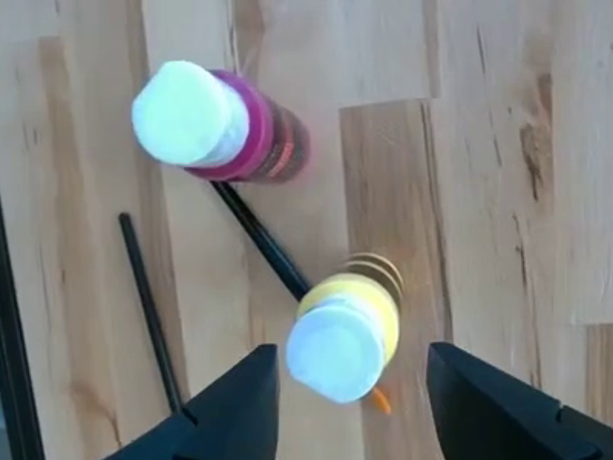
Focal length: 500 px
<question>After swapping the positions of the magenta bottle near (216,126) and the white cap near (336,333) in an editor, which side of the white cap near (336,333) is the magenta bottle near (216,126) on, right or left?</question>
<answer>Right</answer>
<question>Would moving the gripper leftward in the image take it from the white cap near (336,333) toward the magenta bottle near (216,126)?</question>
<answer>Yes</answer>
